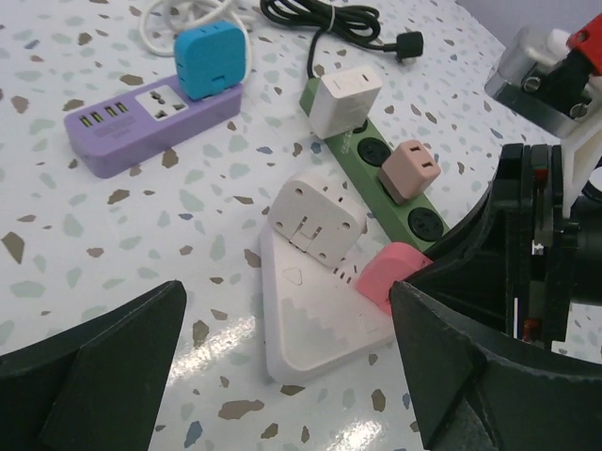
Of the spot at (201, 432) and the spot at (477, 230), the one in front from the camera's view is the spot at (477, 230).
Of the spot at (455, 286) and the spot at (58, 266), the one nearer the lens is the spot at (455, 286).
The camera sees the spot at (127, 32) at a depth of 39.5 cm.
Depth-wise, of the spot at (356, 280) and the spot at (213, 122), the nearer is the spot at (356, 280).
